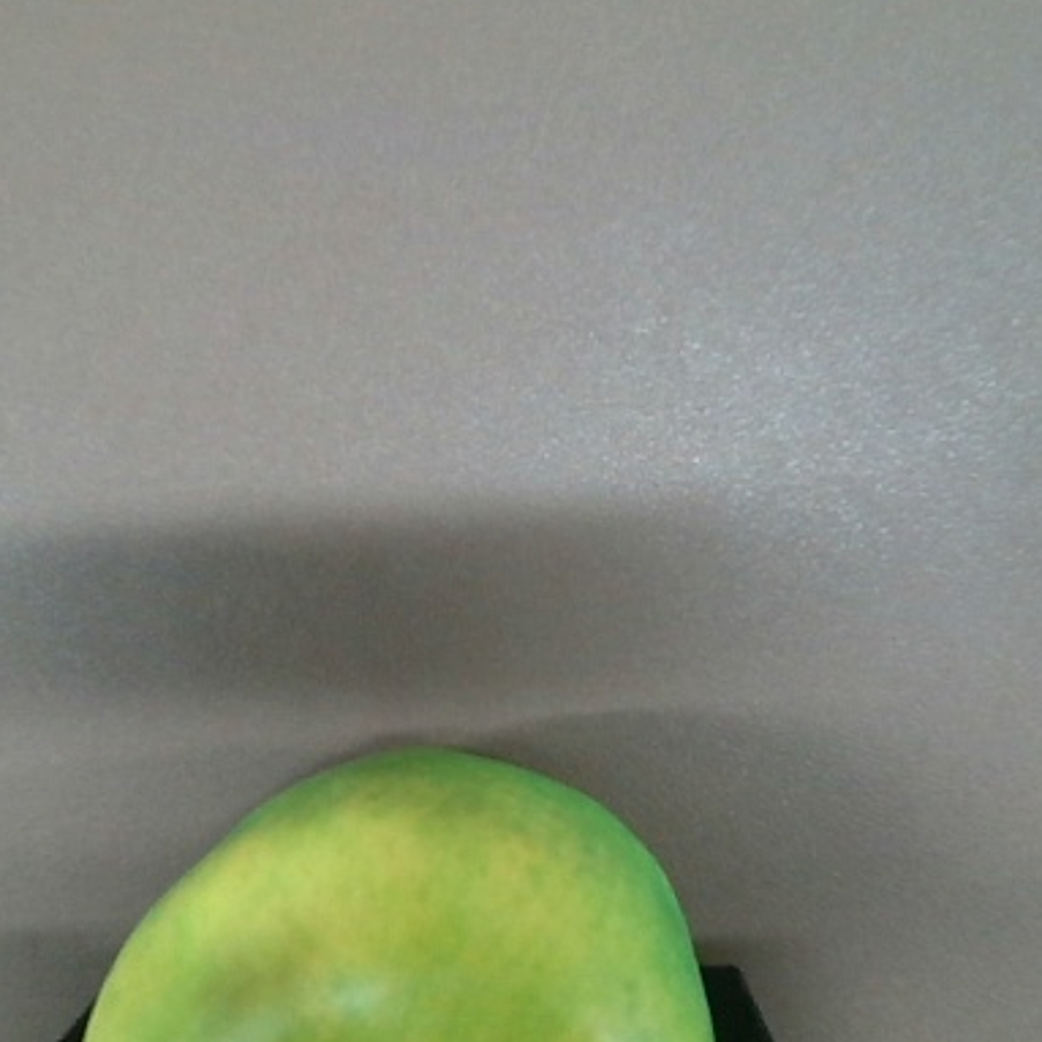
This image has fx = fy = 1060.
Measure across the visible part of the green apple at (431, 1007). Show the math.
True size ≈ 7.1 cm
Edges: (96, 1007), (706, 1007)
Size in pixels = 706 − 96 = 610 px
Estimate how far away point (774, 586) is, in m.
0.16
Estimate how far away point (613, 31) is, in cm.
15.4
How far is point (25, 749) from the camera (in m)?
0.17
